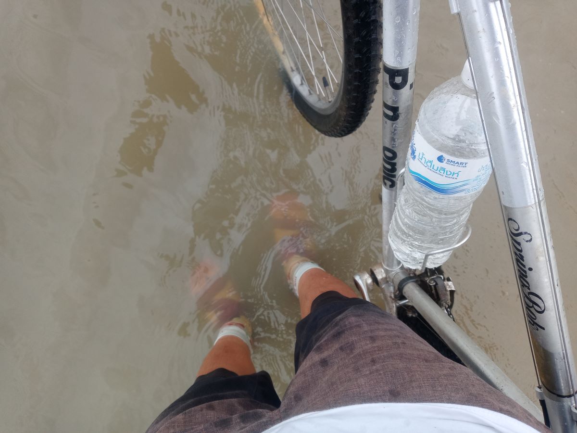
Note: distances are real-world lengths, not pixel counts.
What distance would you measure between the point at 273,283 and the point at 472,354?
2.14 feet

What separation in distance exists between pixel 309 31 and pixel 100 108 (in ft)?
2.26

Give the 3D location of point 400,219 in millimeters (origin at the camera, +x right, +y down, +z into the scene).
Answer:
(237, 6, 763)

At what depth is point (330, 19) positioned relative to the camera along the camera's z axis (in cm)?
114

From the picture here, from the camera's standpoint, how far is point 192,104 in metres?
1.11

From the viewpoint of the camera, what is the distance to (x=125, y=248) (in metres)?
1.08

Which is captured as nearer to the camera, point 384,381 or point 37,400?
point 384,381

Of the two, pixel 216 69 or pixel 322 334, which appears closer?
pixel 322 334

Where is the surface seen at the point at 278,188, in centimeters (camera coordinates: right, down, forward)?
(-3, -9, 112)

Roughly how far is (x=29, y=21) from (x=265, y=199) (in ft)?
2.90

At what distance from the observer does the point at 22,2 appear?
108 cm

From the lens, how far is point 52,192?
107cm

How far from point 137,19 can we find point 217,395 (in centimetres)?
109

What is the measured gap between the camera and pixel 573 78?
3.62 ft

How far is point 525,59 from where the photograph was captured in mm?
1114

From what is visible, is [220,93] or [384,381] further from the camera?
[220,93]

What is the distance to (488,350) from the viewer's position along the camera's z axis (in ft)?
3.47

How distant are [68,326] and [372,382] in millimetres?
964

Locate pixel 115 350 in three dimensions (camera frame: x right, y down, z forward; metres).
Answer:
(-0.51, 0.40, 1.07)

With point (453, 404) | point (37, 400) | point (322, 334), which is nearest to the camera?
point (453, 404)

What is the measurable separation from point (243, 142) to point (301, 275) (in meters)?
0.45

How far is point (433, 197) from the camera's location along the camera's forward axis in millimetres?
595

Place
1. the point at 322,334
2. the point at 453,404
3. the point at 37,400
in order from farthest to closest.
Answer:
the point at 37,400
the point at 322,334
the point at 453,404
